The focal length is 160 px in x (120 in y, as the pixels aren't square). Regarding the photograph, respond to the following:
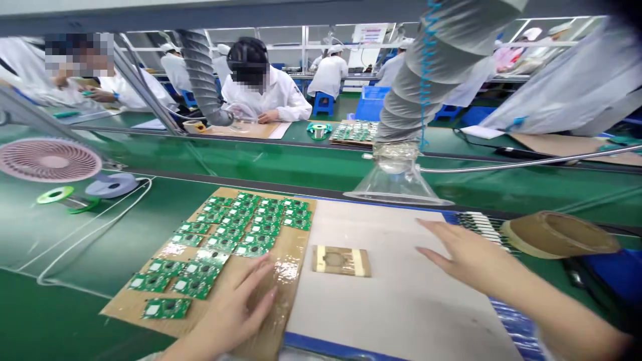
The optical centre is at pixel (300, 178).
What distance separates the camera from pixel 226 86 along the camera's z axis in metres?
0.96

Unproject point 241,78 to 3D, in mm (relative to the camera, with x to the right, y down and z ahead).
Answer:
(-299, -681, 800)

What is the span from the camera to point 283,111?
92.7 centimetres

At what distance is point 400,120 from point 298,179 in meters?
0.61

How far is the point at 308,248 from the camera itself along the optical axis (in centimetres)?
33.8

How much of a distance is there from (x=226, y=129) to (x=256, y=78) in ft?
1.28

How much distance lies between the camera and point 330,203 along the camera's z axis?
44.2 centimetres

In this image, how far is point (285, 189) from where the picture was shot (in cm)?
46.4

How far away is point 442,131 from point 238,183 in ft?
3.69

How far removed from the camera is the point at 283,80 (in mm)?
890

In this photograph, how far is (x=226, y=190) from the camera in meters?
0.47

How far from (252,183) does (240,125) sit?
2.016 feet

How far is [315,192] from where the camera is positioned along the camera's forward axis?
453 millimetres

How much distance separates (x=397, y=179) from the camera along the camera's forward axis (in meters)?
0.34

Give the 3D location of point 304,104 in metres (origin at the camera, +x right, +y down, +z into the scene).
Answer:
(0.032, -0.622, 0.997)

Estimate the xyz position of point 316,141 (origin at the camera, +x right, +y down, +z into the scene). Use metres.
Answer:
(0.085, -0.252, 0.806)

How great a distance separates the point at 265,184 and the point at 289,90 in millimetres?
828
